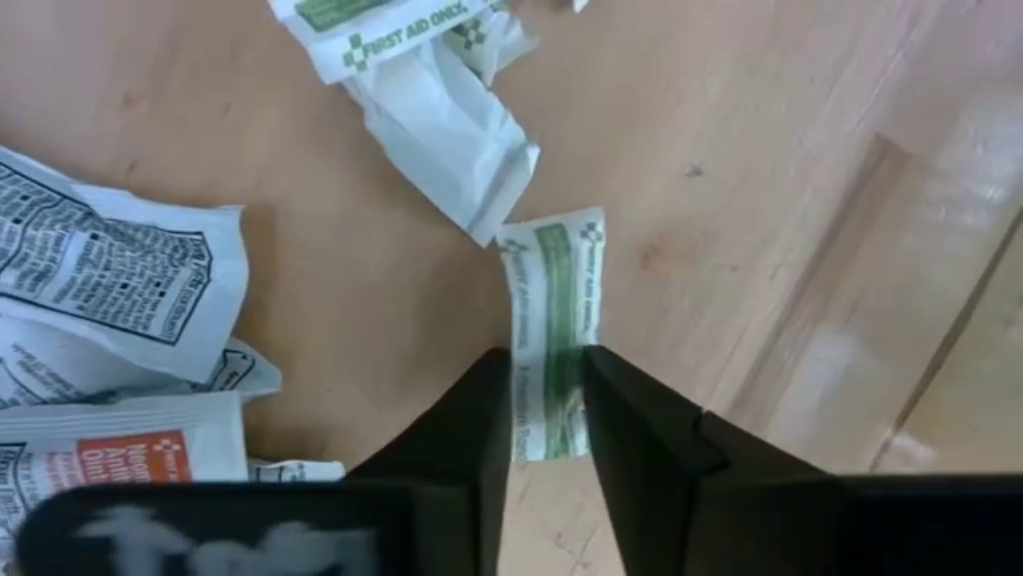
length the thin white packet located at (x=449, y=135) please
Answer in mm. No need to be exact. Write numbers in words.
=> thirty millimetres
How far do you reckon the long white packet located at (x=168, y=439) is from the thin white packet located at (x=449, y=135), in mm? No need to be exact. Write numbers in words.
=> sixty-four millimetres
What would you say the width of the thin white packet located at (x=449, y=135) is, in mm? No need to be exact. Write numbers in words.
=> nineteen millimetres
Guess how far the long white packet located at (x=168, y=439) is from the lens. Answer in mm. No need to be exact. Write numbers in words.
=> seventy-nine millimetres
